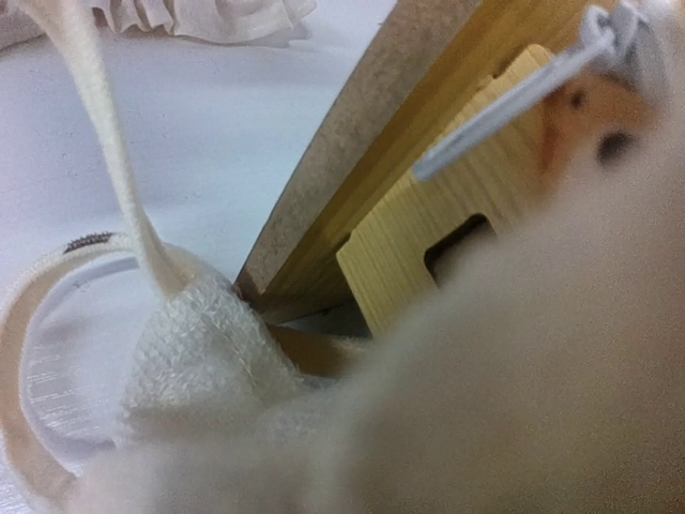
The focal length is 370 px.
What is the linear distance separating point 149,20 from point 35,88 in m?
0.066

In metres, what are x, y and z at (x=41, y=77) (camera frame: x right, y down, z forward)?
(-0.127, -0.078, 0.110)

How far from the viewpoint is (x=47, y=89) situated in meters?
0.110

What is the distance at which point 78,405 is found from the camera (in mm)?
75

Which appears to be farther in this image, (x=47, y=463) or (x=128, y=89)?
(x=128, y=89)

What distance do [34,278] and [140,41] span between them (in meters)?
0.132

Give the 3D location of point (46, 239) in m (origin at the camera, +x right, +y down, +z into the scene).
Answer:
(-0.088, -0.006, 0.089)

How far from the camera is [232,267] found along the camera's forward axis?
0.115 m

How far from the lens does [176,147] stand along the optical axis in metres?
0.127

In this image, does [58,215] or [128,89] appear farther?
[128,89]

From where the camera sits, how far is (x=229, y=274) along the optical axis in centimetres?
11.3

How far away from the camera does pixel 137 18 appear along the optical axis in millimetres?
136

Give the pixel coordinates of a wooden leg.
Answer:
[428, 246]

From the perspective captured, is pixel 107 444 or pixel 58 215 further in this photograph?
pixel 58 215

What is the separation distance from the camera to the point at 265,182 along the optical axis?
0.138m

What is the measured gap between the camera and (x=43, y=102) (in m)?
0.107

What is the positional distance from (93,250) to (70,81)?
0.282 ft

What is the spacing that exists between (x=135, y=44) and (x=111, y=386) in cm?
15.8
